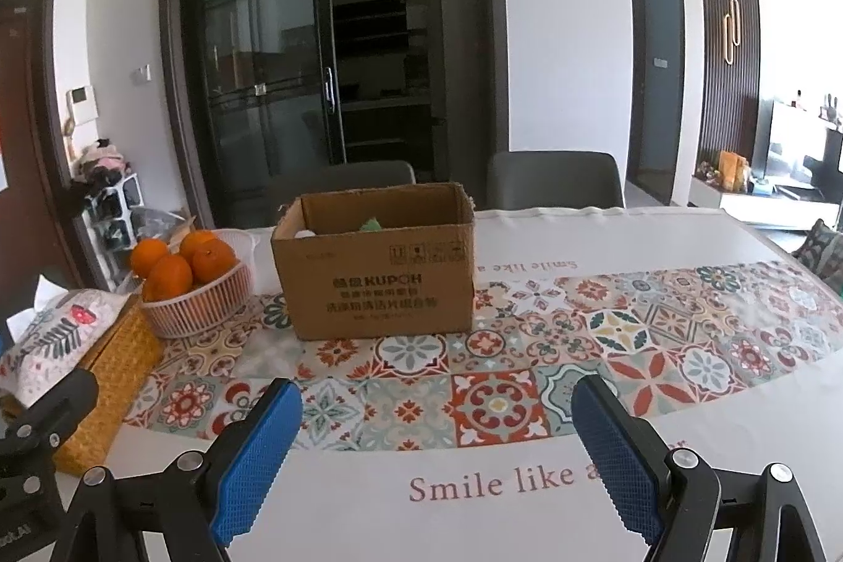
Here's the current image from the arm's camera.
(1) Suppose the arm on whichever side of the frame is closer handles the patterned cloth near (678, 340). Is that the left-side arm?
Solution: No
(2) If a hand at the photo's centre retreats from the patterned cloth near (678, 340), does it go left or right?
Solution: Left
